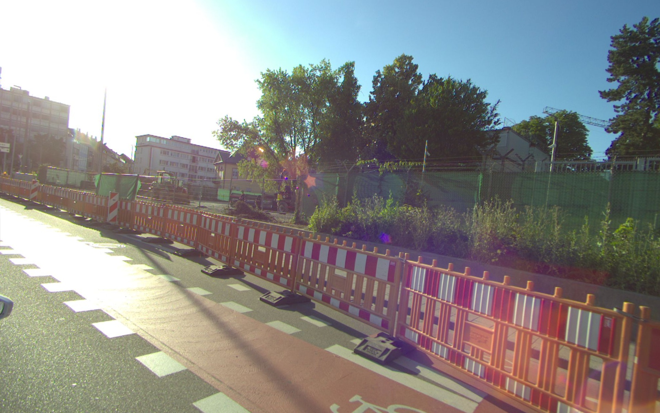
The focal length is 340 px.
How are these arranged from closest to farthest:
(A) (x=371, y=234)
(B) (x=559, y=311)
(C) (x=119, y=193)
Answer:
(B) (x=559, y=311)
(A) (x=371, y=234)
(C) (x=119, y=193)

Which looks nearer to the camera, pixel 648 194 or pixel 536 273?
pixel 536 273

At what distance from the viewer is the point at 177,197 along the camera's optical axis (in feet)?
98.4

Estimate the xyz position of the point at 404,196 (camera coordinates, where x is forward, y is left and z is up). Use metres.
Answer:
(10.79, -2.32, 0.58)

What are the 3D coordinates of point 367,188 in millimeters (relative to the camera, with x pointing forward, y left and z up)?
(11828, -1243, 916)

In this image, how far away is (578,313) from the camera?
5.72m

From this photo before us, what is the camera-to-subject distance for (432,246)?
816cm

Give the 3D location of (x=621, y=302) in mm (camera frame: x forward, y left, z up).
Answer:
(5303, -4538, -1296)

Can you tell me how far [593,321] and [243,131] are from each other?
42.5 metres

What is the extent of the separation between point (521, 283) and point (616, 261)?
1.63 metres

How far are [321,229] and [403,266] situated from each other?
311 centimetres

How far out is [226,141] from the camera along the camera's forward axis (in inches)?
1669

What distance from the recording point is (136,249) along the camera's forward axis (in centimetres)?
874

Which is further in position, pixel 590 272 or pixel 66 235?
pixel 66 235

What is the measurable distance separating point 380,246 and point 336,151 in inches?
1299

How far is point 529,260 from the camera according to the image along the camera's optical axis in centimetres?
642

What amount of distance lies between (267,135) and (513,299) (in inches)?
1767

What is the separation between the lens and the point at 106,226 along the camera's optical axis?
12147mm

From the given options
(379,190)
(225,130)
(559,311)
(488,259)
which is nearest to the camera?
(559,311)

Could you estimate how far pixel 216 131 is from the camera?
43.0 metres

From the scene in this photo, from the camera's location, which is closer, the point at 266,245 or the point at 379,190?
the point at 266,245

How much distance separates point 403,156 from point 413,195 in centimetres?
1947

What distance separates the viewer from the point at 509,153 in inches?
412
